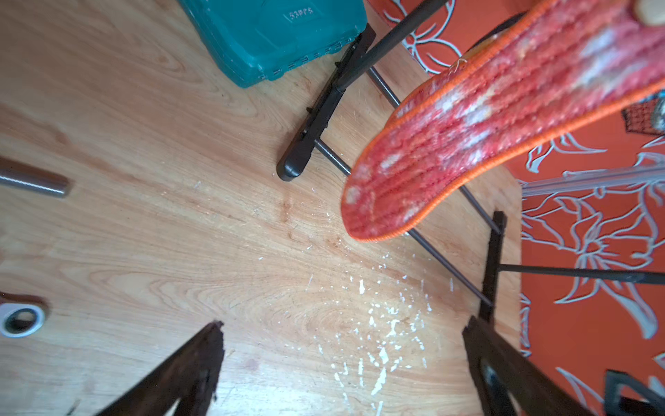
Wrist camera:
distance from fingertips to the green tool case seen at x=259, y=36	0.282 metres
